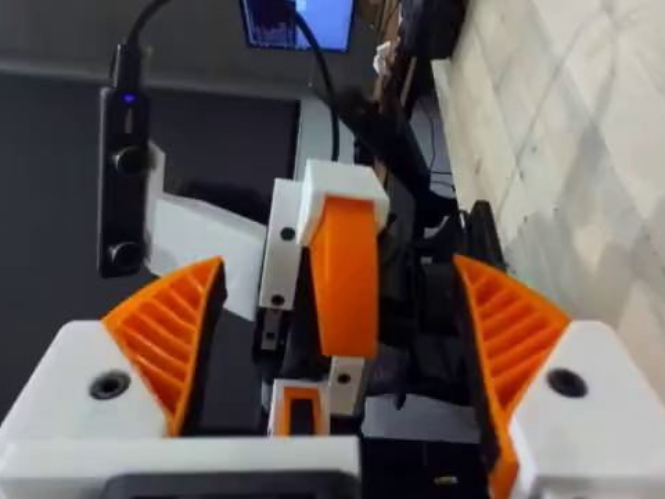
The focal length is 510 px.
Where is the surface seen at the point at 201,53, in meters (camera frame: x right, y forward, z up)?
(-0.869, 3.328, 1.303)

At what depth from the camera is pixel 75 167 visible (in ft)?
9.47

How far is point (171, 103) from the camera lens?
3.48 metres

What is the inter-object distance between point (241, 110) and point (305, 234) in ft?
11.35

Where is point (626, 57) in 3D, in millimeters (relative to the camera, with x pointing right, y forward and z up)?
(167, 289, 109)

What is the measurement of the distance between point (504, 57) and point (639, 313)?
0.984 ft

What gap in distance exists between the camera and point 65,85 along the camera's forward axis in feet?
10.76

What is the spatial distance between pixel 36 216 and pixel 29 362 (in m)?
0.85

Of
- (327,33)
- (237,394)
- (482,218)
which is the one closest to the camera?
(482,218)

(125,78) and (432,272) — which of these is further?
(432,272)

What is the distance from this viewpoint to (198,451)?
0.12 m

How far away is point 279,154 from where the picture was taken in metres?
3.25

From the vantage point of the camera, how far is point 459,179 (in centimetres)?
58.5

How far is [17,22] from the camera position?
9.779 ft

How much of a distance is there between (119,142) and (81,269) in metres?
2.45

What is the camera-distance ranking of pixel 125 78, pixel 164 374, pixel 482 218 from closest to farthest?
pixel 164 374
pixel 125 78
pixel 482 218

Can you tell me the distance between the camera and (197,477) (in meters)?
0.11

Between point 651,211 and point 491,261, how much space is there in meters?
0.18

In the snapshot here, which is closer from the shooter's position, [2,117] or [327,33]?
[327,33]

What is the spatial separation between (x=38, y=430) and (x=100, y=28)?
11.430 ft

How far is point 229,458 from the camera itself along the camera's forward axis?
0.374 feet

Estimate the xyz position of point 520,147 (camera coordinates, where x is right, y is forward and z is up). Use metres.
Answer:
(0.156, 0.424, 0.085)

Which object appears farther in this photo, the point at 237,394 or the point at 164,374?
the point at 237,394
